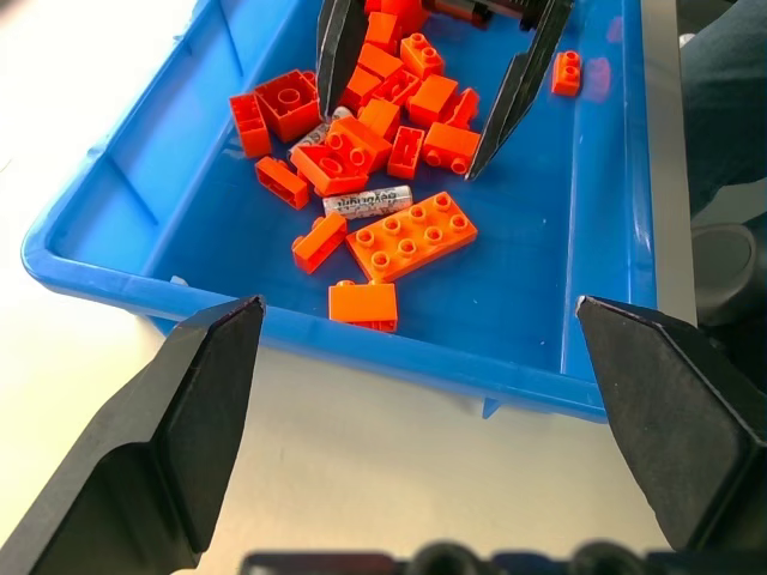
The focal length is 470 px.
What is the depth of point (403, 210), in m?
0.229
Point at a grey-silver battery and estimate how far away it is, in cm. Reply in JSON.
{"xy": [376, 203], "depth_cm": 22.7}
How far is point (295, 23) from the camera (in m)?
0.302
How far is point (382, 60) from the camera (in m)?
0.270
